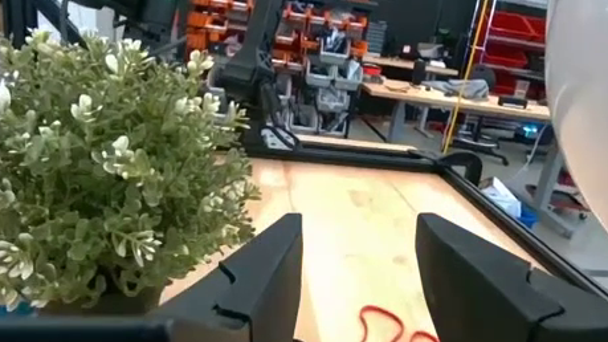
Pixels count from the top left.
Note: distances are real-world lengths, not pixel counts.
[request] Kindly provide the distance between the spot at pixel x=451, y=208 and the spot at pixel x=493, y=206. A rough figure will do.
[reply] About 3 in.
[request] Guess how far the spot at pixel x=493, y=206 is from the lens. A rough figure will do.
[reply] About 26 in.
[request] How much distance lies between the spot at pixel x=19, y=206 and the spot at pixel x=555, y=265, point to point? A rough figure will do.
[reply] About 22 in.
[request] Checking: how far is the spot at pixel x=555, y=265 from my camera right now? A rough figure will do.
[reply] About 20 in.
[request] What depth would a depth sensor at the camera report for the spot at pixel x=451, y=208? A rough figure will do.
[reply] About 26 in.
